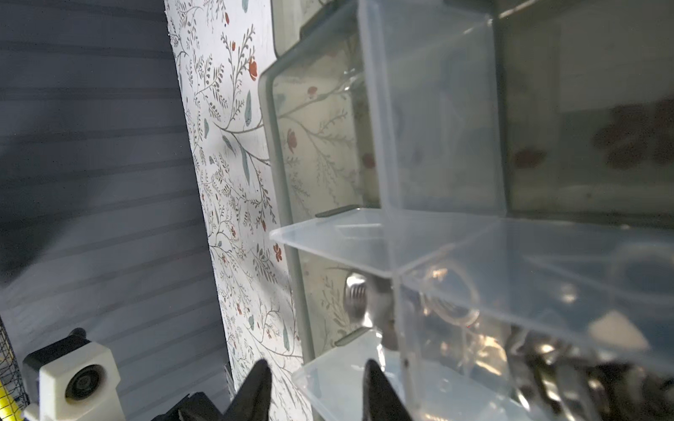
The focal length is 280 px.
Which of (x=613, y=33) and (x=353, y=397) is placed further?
(x=353, y=397)

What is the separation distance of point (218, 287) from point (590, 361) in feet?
1.697

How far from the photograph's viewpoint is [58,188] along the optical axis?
0.416 m

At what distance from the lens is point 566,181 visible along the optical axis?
3.47 inches

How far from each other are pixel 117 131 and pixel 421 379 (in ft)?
1.869

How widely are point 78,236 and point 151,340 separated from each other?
232mm

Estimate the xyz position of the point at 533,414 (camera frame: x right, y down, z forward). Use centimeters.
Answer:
(6.0, 5.9, 9.2)

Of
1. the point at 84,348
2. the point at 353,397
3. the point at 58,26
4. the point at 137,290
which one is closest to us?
the point at 353,397

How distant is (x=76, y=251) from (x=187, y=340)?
267mm

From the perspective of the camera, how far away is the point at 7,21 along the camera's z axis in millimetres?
359

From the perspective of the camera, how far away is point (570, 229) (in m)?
0.089

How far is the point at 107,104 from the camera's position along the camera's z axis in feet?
1.443

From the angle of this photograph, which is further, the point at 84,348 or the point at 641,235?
the point at 84,348

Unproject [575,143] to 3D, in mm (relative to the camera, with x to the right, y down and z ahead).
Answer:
(66, -17, 85)

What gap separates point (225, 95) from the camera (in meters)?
0.293

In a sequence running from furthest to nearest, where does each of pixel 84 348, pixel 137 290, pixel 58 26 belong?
pixel 137 290 > pixel 58 26 > pixel 84 348

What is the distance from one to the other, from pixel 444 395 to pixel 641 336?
5.0 cm

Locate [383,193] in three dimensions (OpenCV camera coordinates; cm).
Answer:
(1.0, -0.4, 6.7)

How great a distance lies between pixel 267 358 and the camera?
0.359 m

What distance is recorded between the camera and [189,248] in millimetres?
556

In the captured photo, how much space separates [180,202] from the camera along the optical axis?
1.747ft

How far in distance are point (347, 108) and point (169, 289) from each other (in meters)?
0.556

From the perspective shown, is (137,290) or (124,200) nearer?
(124,200)
